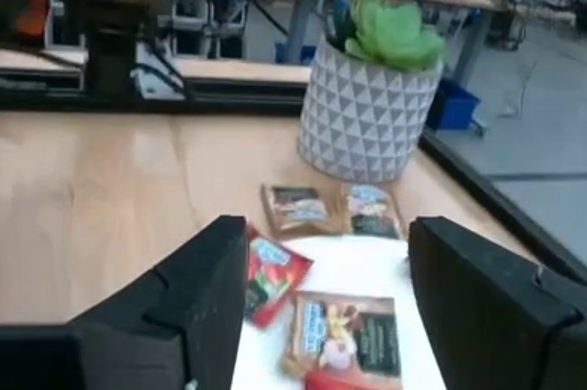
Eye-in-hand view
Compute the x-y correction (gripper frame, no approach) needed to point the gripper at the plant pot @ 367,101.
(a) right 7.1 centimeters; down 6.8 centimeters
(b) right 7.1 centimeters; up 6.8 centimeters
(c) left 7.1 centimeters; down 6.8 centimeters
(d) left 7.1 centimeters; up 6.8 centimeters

a

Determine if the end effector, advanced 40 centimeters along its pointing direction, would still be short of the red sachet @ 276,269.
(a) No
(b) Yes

a

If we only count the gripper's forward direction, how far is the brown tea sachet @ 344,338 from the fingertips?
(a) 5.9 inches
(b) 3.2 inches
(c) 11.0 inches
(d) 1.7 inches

a

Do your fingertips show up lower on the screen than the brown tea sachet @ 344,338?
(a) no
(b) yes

a

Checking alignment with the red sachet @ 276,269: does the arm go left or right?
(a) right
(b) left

b

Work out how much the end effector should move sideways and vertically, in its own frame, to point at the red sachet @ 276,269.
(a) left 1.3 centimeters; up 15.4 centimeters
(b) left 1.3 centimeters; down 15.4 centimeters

b

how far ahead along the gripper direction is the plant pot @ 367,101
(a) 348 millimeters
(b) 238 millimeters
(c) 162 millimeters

a

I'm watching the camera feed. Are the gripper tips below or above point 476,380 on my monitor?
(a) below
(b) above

b

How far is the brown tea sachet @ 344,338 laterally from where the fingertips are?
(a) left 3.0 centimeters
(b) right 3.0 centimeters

b

